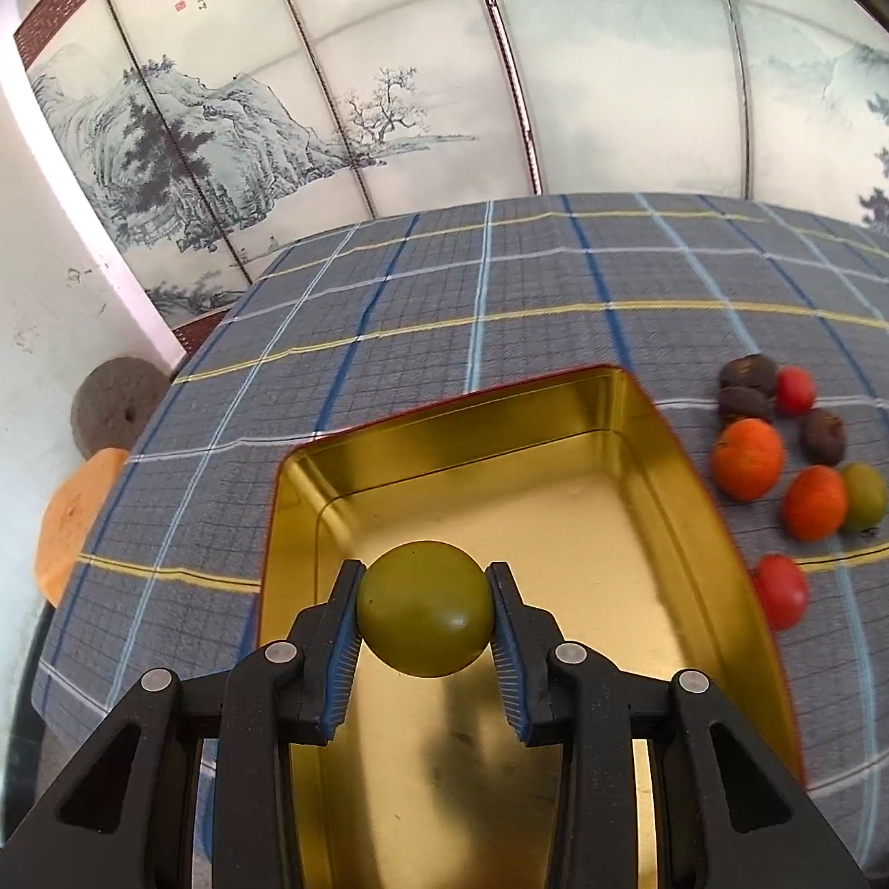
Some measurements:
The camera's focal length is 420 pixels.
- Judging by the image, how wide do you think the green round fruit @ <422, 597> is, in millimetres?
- 33 millimetres
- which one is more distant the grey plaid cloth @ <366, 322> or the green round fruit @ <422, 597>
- The grey plaid cloth
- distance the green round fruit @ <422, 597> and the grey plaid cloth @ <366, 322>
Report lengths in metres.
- 0.310 metres
